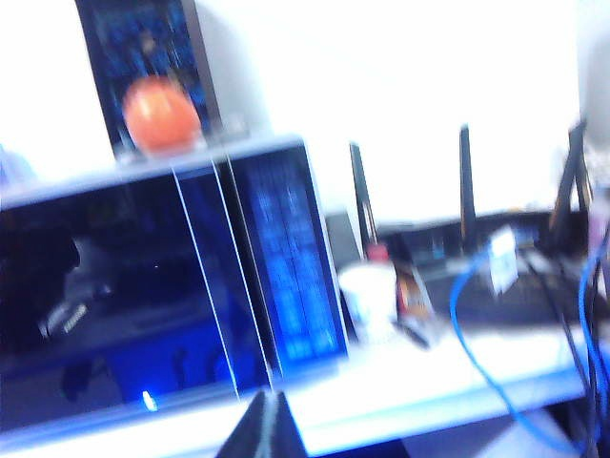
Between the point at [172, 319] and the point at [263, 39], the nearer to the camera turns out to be the point at [172, 319].
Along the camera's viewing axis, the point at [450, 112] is 85.0 cm out.
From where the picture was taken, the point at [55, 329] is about 44.7 cm away.
